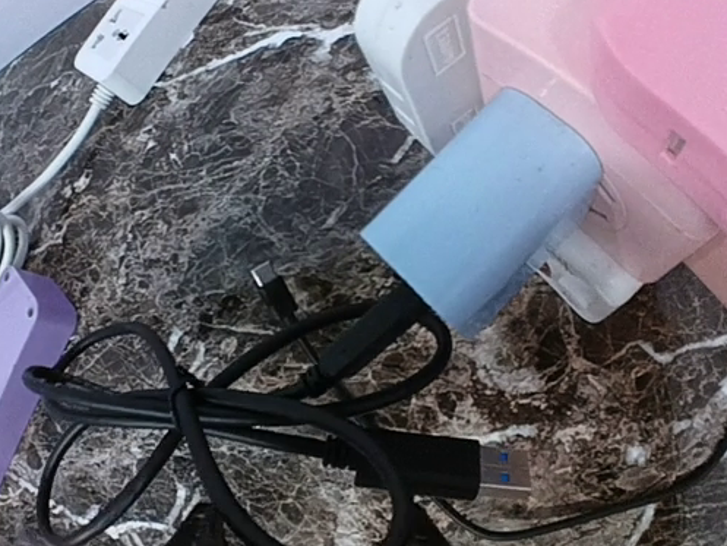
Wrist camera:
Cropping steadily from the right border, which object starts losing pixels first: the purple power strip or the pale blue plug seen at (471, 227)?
the pale blue plug
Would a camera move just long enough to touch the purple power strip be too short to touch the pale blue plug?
no
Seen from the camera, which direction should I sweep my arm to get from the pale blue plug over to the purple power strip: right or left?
left
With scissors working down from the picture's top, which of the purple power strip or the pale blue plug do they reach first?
the pale blue plug
